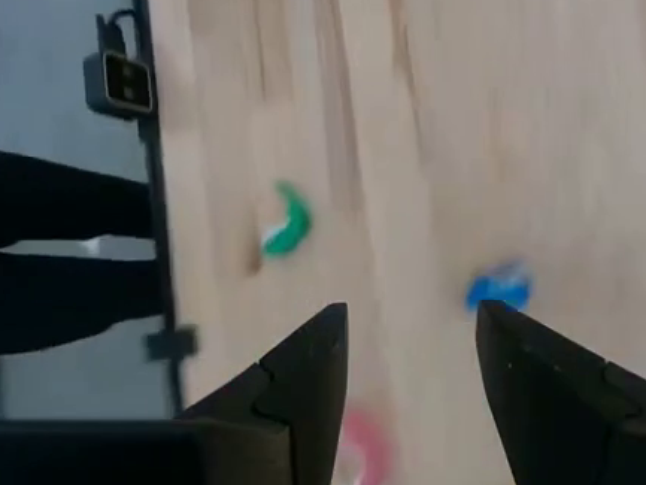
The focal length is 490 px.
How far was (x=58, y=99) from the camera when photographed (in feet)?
5.726

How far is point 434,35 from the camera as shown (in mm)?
323

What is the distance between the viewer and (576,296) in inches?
11.02

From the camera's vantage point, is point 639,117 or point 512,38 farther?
point 512,38

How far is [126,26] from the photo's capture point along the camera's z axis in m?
0.454

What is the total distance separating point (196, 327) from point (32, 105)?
1779 millimetres

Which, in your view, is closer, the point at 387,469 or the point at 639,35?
the point at 639,35

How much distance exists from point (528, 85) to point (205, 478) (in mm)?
315

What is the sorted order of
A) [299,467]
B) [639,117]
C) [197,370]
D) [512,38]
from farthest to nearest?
[197,370], [512,38], [639,117], [299,467]

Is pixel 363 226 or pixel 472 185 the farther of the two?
pixel 363 226

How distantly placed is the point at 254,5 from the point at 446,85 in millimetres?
180

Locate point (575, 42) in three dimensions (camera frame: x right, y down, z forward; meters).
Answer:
(0.155, -0.123, 0.282)

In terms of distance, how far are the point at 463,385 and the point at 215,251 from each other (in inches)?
8.75

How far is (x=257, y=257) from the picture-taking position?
38.9cm

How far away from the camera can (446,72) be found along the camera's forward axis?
319 millimetres

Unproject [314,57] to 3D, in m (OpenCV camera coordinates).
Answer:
(-0.006, -0.141, 0.367)

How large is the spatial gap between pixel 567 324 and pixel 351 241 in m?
0.154

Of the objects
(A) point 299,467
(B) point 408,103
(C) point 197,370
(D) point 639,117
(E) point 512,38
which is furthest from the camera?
(C) point 197,370

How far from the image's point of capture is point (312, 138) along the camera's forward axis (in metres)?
0.367

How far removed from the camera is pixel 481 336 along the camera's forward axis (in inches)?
3.95

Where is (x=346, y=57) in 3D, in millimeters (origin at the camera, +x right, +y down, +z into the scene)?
(18, -137, 354)

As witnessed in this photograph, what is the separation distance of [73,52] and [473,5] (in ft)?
5.790

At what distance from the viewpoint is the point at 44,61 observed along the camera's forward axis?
5.857ft
